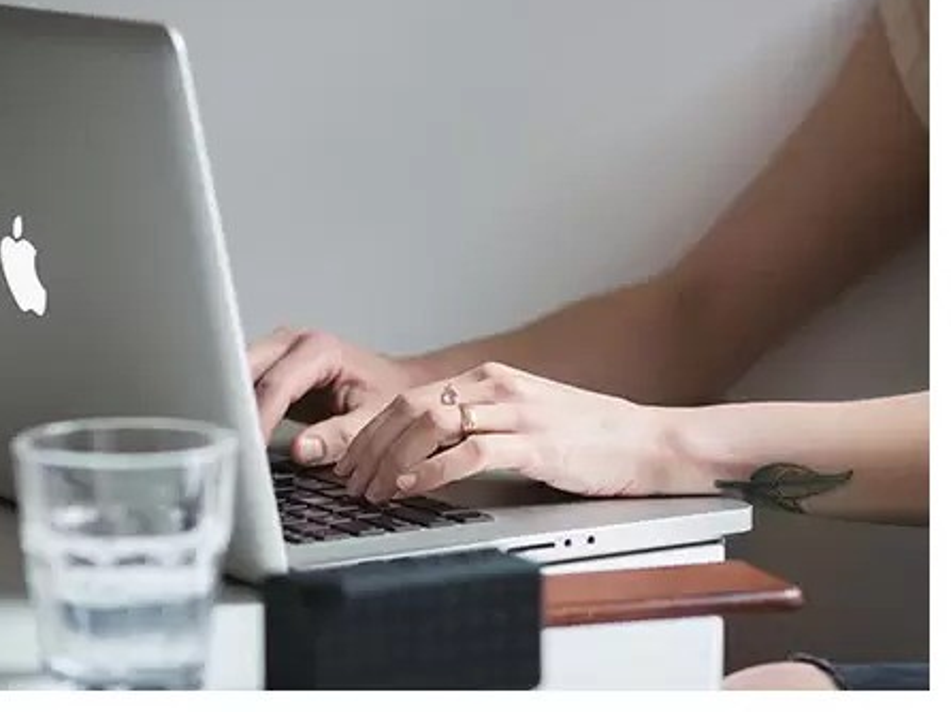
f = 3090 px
gripper aperture needed for the clear glass seen at (124, 546)? A rough figure will do. -> 7 centimetres
The laptop keyboard seen at (348, 512) and the laptop seen at (109, 280): distance? A rough figure will do. -> 15 centimetres
